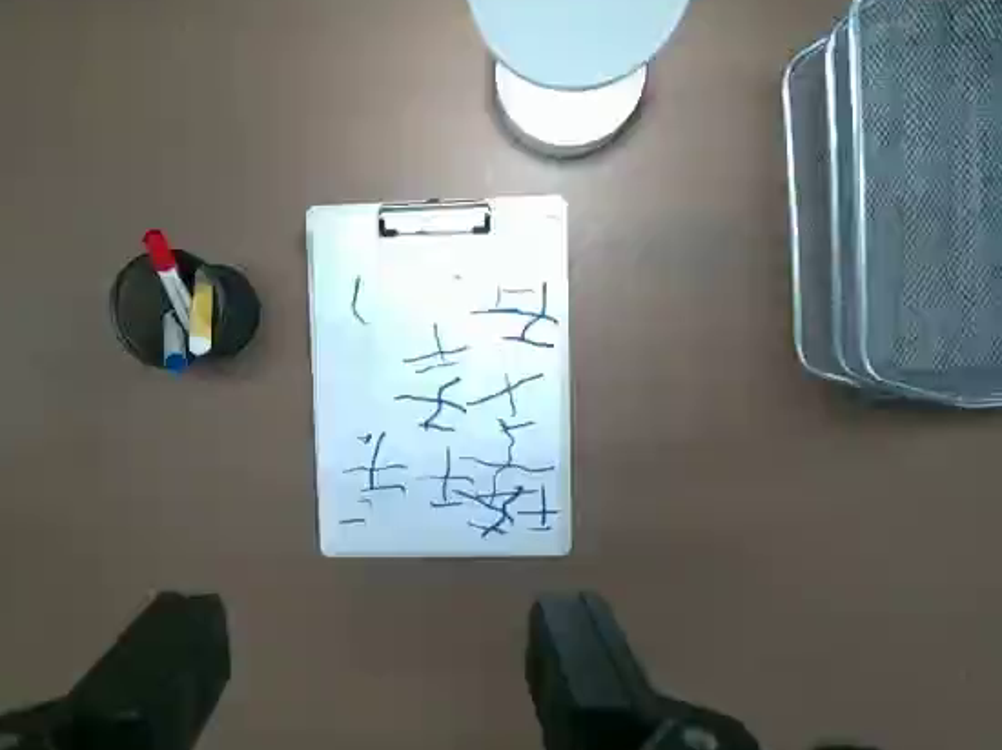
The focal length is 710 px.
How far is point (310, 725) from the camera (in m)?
0.647
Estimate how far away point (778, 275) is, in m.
0.581
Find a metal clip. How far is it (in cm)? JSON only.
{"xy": [436, 217], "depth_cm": 59.6}
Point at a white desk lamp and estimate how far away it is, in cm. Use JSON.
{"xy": [578, 35], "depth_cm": 36.5}
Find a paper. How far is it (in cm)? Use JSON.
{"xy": [443, 383], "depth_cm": 60.9}
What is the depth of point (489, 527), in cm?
61.7
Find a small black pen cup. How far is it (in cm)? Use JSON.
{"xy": [183, 310], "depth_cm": 53.3}
